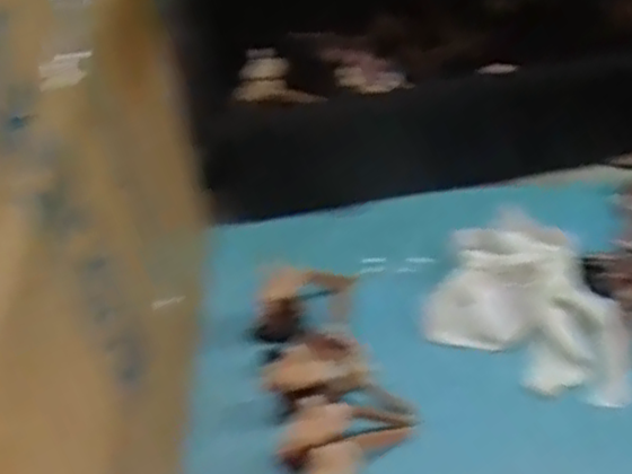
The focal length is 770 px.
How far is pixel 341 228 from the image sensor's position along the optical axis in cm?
54.0

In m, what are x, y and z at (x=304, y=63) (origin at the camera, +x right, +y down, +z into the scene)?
(-0.009, -0.131, 0.584)

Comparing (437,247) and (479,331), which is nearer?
(479,331)

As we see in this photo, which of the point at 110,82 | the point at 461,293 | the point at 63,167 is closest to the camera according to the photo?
the point at 63,167

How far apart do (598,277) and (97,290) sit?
301 mm

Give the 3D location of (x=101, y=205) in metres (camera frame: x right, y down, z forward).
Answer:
(-0.082, -0.012, 0.294)

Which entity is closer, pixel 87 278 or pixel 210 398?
pixel 87 278

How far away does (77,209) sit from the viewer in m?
0.27

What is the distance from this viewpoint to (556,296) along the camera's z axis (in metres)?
0.43

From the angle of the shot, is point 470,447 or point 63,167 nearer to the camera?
point 63,167

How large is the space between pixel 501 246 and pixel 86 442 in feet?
0.91

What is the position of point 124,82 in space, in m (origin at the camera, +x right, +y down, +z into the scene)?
(-0.085, -0.069, 0.344)

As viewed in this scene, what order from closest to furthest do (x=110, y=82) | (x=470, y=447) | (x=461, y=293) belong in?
(x=110, y=82) < (x=470, y=447) < (x=461, y=293)

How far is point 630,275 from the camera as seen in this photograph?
455 millimetres

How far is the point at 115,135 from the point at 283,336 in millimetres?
181

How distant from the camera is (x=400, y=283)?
0.47 metres

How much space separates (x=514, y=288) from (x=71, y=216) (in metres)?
0.27

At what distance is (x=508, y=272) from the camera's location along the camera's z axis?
44.3 centimetres

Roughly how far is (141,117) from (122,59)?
0.03 m

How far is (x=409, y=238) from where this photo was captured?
1.659 ft

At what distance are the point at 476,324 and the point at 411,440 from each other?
0.259ft

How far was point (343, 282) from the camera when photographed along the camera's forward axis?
47.5 centimetres

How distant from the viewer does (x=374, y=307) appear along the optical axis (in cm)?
46.3
